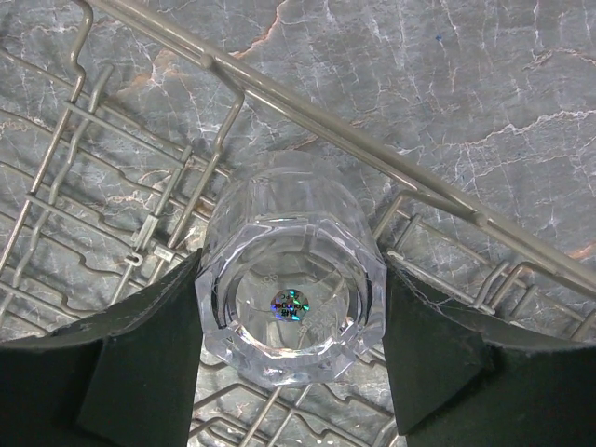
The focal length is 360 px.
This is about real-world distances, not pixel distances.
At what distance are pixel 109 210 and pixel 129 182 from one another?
0.023m

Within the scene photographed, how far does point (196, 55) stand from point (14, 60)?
100 mm

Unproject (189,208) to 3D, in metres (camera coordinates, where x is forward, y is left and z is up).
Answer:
(0.210, 0.063, 0.010)

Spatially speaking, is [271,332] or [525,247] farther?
[525,247]

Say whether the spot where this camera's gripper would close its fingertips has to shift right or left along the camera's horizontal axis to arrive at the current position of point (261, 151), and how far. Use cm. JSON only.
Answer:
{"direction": "left", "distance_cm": 1.9}

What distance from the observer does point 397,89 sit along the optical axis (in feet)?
0.668

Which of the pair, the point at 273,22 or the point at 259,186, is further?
the point at 273,22

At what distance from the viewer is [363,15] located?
0.648ft

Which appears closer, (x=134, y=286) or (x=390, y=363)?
(x=390, y=363)

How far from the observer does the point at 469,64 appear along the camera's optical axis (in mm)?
201

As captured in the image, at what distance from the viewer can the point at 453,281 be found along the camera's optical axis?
0.221 metres

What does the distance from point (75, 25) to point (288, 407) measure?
10.36 inches

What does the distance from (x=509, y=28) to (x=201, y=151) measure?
185mm

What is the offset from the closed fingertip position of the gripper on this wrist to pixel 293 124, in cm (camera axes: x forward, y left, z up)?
(5.9, 0.0, 7.4)

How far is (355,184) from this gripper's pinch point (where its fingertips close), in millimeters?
83

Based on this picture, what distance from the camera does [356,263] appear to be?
12.0 centimetres

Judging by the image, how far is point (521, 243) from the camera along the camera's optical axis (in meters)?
0.216

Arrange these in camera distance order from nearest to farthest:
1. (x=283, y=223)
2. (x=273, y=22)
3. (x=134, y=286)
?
1. (x=283, y=223)
2. (x=273, y=22)
3. (x=134, y=286)

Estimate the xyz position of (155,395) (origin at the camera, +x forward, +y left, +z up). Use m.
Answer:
(0.083, 0.033, -0.039)

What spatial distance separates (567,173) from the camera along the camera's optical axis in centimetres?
20.9

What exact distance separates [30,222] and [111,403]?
0.681 ft

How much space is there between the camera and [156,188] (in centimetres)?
21.7

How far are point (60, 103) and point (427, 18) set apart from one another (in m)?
0.214

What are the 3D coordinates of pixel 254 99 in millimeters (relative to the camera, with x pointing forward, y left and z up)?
(206, 25, 71)

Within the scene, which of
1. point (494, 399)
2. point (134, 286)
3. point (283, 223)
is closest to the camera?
point (494, 399)

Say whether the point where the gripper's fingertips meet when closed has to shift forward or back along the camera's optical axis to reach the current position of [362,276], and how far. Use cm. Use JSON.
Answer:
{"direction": "back", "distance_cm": 2.8}

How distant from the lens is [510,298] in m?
0.221
